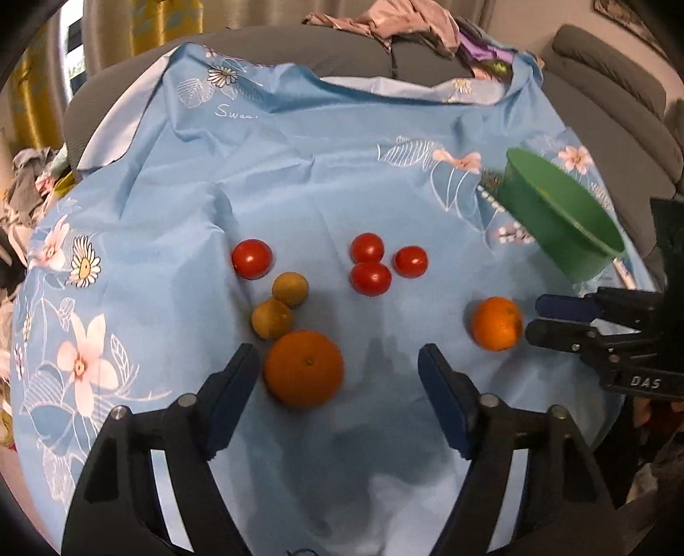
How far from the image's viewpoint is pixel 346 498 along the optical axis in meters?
0.11

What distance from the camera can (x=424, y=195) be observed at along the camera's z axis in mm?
285

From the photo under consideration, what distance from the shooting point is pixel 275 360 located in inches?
5.08

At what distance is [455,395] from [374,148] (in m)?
0.28

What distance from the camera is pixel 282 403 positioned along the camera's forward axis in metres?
0.13

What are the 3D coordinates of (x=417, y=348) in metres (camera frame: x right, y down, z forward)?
(0.053, 0.049, 0.176)

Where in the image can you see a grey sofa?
[607, 97]

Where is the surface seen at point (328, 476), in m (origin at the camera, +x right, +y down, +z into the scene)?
(-0.008, 0.110, 0.117)

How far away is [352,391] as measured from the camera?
0.15 metres

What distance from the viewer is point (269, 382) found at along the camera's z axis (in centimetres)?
12.7

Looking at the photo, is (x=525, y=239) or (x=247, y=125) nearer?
(x=525, y=239)

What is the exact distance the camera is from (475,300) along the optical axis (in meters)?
0.20

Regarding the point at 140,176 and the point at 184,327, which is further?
the point at 140,176

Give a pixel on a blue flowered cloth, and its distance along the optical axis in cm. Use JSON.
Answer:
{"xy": [300, 179], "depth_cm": 25.8}

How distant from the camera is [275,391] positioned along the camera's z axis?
126 mm

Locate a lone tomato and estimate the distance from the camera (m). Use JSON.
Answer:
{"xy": [251, 258], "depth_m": 0.183}

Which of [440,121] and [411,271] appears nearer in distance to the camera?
[411,271]

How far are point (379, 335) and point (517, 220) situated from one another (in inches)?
7.81

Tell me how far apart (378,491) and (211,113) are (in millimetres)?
550

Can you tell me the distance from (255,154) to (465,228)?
248mm

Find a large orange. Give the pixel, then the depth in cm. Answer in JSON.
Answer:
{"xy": [304, 367], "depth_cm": 12.6}
